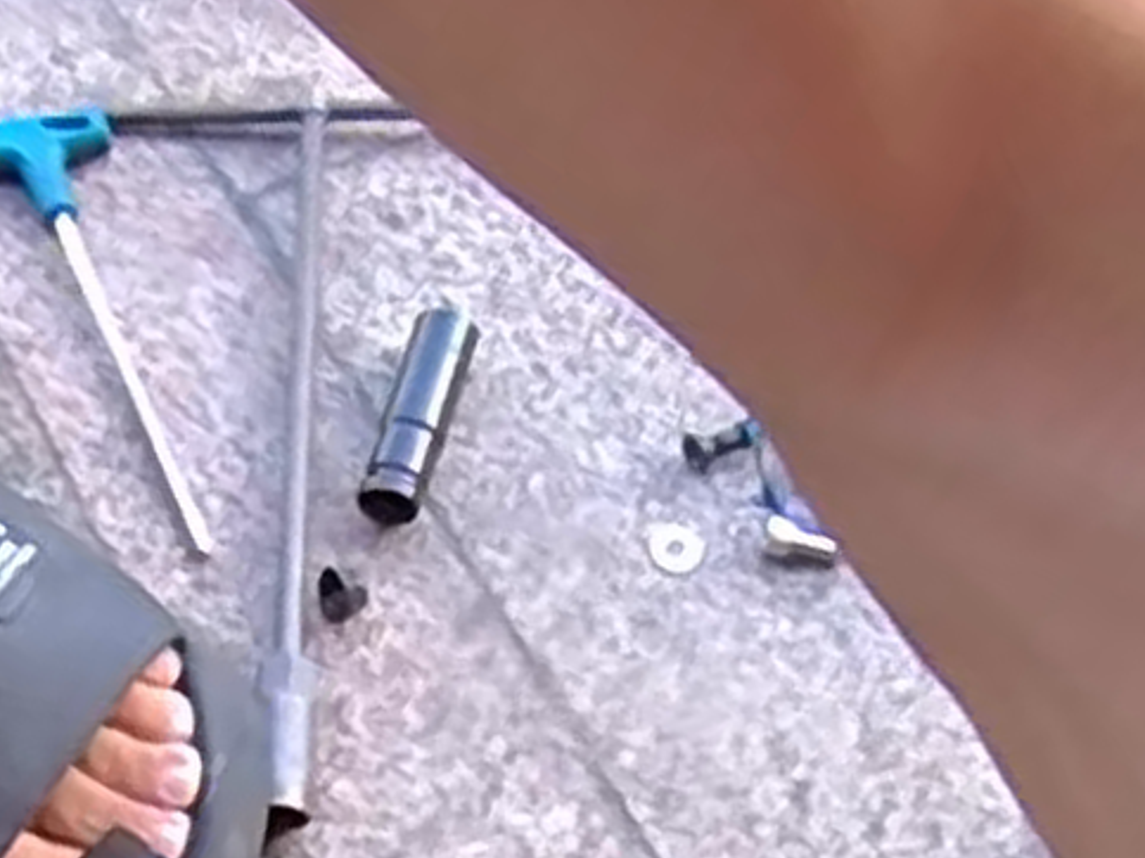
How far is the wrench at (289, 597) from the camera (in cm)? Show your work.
Edges: (303, 119), (284, 833)
Actual size across the line of sight ≈ 23.4 cm
Size in the image = √((303 - 284)² + (833 - 119)²) = 714 px
Focal length ≈ 1800 px
Distance from the camera = focal length × actual size / size in the image = 1800 × 23.4 / 714 = 59.0 cm
